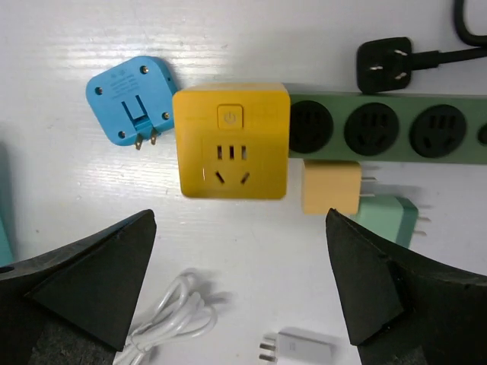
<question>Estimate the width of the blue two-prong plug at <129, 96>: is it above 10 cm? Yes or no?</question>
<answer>No</answer>
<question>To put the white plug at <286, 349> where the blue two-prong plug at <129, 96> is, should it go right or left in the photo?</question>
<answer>Left</answer>
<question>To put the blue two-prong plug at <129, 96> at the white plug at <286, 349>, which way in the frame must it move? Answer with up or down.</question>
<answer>Down</answer>
